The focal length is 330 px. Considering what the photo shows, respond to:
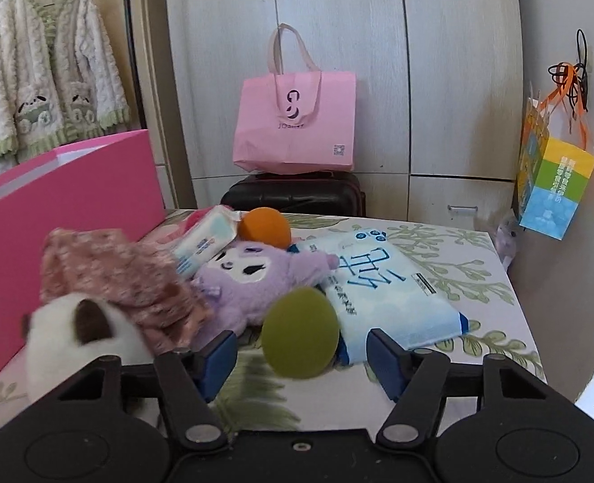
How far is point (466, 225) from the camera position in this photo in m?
0.95

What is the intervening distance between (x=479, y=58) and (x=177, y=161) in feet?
3.62

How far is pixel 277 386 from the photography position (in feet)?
0.54

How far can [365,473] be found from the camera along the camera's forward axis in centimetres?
4.4

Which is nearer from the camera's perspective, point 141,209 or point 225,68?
point 141,209

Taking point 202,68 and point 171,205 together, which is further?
point 171,205

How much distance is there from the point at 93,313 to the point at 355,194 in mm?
747

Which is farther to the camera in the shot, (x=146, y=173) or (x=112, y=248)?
(x=146, y=173)

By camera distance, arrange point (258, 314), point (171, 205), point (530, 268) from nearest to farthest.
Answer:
point (258, 314) → point (530, 268) → point (171, 205)

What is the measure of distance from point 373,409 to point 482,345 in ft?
0.27

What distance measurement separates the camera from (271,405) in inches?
6.02

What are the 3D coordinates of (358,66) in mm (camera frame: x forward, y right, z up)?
(810, 165, 477)

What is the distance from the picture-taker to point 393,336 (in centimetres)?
17.6

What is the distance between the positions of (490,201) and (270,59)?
0.77 m

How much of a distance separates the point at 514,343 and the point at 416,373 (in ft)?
0.46

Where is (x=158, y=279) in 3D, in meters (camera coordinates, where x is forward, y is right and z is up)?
(0.144, -0.064, -0.017)

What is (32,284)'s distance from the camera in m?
0.20

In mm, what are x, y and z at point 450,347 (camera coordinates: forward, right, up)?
(177, 91, -62)

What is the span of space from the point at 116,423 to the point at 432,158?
0.98 meters

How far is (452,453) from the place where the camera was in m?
0.04

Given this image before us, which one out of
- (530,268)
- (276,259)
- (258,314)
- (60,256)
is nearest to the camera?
(60,256)

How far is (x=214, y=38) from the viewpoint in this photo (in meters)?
0.84

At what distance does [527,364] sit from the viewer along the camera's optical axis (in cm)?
15.5
